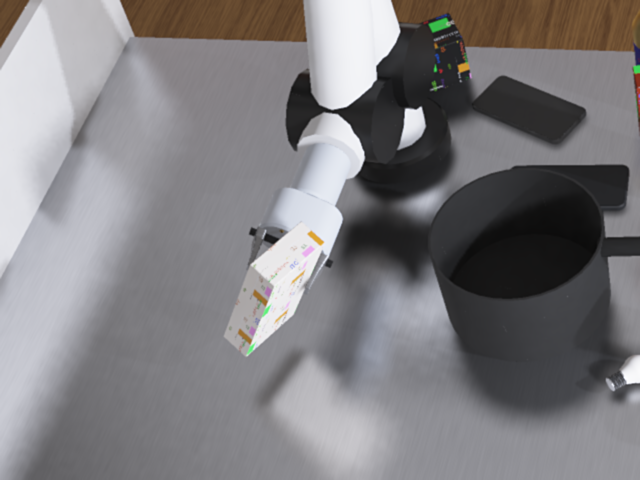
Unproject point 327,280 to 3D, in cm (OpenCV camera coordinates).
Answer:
(0.9, 5.0, 189.6)

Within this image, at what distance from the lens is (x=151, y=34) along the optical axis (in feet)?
12.609

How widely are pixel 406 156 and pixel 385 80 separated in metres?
0.146

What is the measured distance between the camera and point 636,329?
1.740 meters

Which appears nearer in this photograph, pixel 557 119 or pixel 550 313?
pixel 550 313

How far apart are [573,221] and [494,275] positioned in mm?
114

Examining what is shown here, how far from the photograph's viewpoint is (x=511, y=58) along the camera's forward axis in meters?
2.089

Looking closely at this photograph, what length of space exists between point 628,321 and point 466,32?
1915mm

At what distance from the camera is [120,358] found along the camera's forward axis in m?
1.889

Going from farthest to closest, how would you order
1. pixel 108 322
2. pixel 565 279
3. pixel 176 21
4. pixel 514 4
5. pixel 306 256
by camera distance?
pixel 176 21 > pixel 514 4 > pixel 108 322 > pixel 565 279 > pixel 306 256

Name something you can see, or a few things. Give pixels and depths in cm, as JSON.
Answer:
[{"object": "pot", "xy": [523, 258], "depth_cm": 184.3}, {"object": "box", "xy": [273, 288], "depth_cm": 164.3}]

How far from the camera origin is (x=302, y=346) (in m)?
1.835

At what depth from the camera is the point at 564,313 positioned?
1691mm

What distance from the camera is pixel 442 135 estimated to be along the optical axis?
6.468 ft

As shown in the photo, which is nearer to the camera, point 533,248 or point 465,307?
point 465,307

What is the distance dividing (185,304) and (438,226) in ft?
1.164

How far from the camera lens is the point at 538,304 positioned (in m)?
1.666

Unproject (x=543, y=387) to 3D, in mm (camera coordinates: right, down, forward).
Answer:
(251, 166, 1716)
